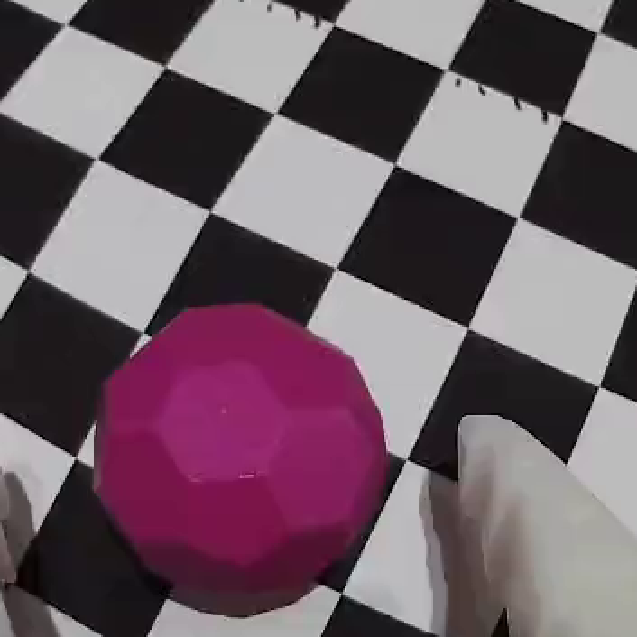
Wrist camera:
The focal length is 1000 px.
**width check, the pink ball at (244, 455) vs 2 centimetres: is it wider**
Yes.

